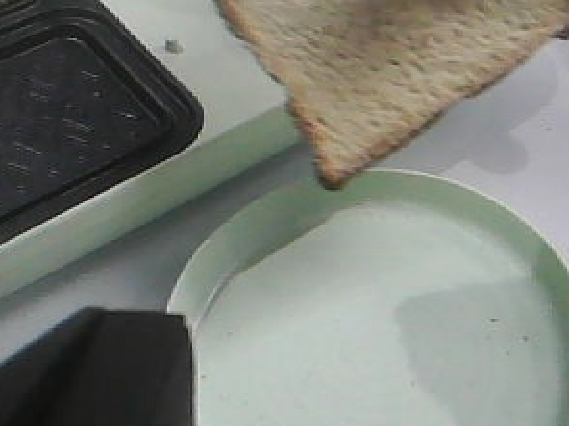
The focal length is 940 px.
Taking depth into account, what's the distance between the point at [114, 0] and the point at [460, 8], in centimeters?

23.6 cm

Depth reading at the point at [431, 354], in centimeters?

41.4 cm

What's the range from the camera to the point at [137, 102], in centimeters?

45.4 cm

